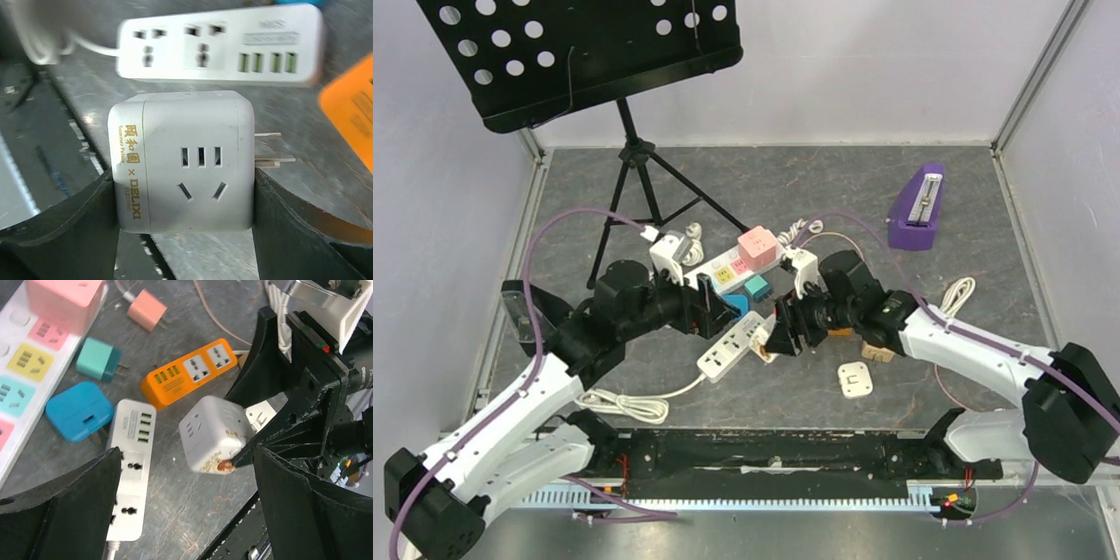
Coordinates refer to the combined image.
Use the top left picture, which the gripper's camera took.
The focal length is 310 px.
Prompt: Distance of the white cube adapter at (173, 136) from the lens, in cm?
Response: around 11.7cm

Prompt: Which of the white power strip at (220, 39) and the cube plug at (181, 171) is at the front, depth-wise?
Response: the cube plug

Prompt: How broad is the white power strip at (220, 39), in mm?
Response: around 50mm

